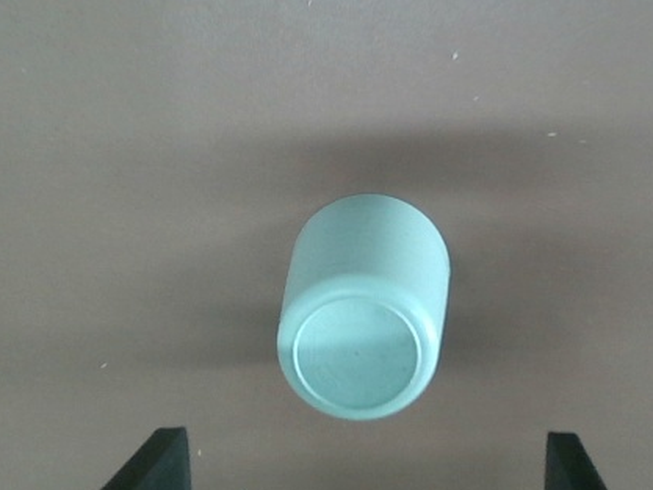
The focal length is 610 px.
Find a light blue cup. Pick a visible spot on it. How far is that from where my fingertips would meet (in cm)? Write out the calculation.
Where the fingertips would meet: pixel (374, 446), depth ≈ 16.4 cm
Light blue cup: pixel (367, 287), depth ≈ 20.1 cm
Forward = object depth - fingertip depth = 20.1 - 16.4 = 3.7 cm
Right of the fingertips ≈ -0.5 cm
Down from the fingertips ≈ -4.0 cm
Total distance = √(forward² + right² + down²) = √(3.7² + (-0.5)² + (-4.0)²) = 5.5 cm
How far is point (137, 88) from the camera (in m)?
0.261
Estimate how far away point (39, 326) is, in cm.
29.2
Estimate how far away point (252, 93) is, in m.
0.263
